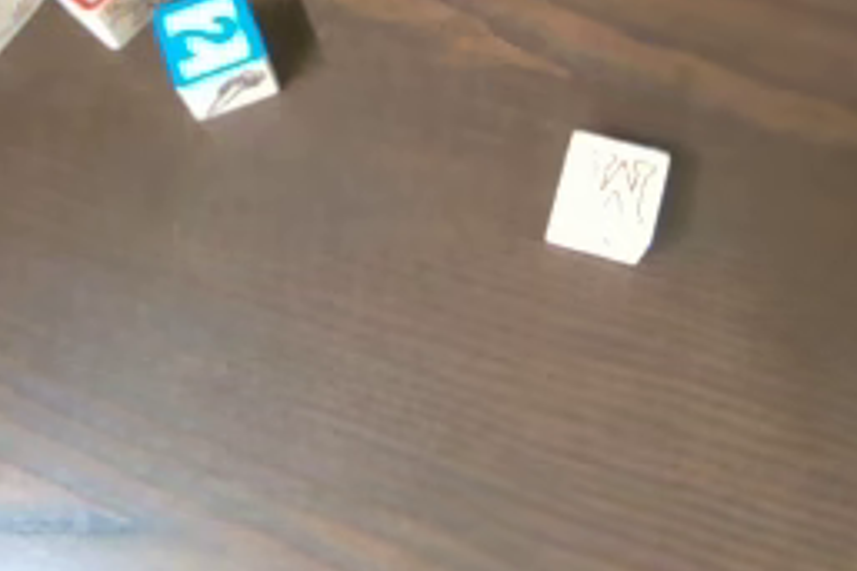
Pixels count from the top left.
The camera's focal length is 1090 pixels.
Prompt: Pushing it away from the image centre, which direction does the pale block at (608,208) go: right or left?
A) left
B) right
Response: B) right

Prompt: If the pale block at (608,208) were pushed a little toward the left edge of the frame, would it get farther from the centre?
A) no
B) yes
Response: A) no

